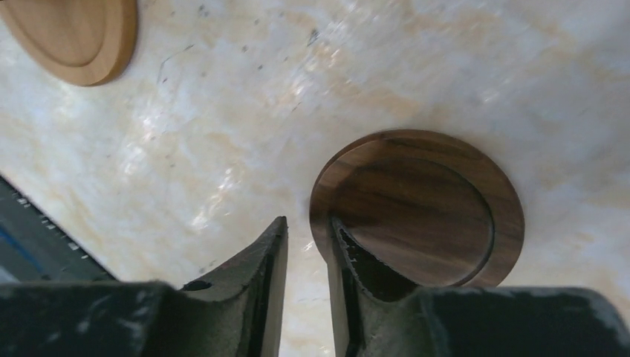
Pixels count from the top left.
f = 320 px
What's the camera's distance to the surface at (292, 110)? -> About 0.142 m.
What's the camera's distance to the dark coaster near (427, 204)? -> About 0.135 m.
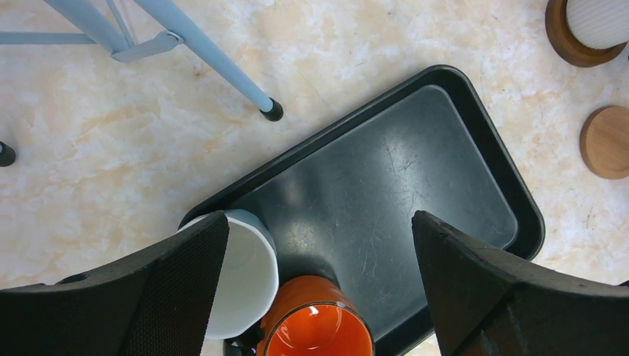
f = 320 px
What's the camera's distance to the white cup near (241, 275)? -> About 0.293 m.
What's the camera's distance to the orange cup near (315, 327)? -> About 0.328 m.
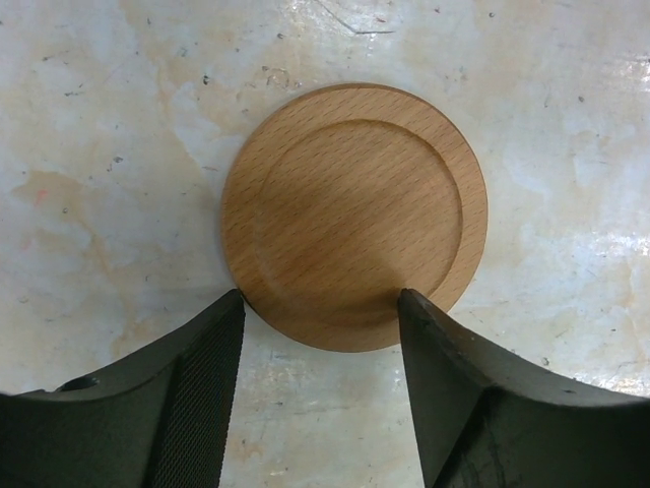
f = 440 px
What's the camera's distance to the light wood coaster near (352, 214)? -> About 0.146 m.
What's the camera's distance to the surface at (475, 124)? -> About 0.148 m.
